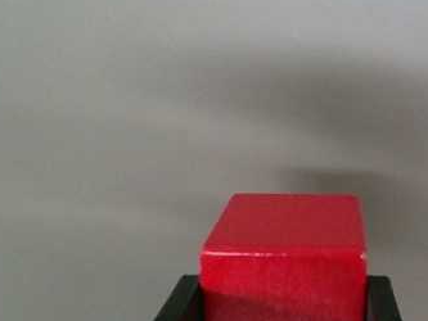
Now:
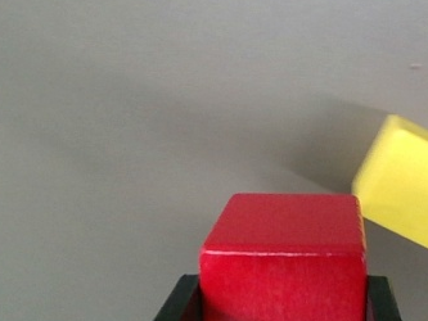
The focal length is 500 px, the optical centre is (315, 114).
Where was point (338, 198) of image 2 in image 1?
moved
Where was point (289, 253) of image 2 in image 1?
moved
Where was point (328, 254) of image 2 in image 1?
moved
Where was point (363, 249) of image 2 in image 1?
moved
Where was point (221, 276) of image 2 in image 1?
moved
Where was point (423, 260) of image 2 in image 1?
out of view
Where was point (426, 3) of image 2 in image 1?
out of view
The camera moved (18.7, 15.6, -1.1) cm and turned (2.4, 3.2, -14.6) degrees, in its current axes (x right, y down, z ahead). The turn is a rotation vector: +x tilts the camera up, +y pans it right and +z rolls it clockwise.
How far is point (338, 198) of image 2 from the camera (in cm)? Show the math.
Same point in image 1: it moved, so can't triangulate
Estimated depth ~ 19.1 cm
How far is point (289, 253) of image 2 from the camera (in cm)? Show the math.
Same point in image 1: it moved, so can't triangulate
Estimated depth ~ 14.5 cm
